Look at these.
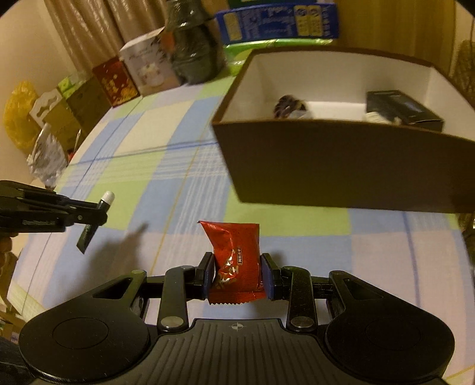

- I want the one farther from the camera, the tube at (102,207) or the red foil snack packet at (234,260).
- the tube
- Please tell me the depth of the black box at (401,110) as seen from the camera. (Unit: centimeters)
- 23.2cm
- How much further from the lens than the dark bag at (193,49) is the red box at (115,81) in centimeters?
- 8.3cm
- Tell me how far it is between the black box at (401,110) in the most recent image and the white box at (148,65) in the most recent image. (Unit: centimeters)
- 60.4cm
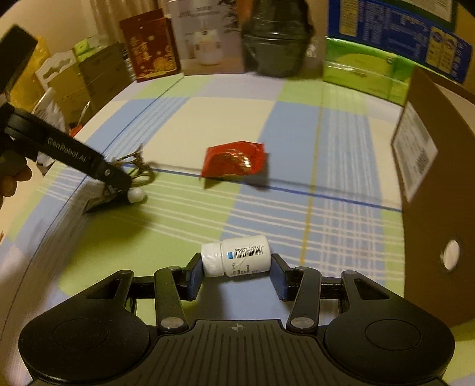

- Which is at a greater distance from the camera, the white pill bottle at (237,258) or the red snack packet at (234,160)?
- the red snack packet
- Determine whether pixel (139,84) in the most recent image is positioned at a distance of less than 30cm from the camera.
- no
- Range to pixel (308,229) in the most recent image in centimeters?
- 18.2cm
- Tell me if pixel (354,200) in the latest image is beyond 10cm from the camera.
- yes
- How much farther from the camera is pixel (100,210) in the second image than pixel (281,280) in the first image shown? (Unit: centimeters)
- 12.0cm
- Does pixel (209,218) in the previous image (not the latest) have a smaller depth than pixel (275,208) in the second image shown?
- no
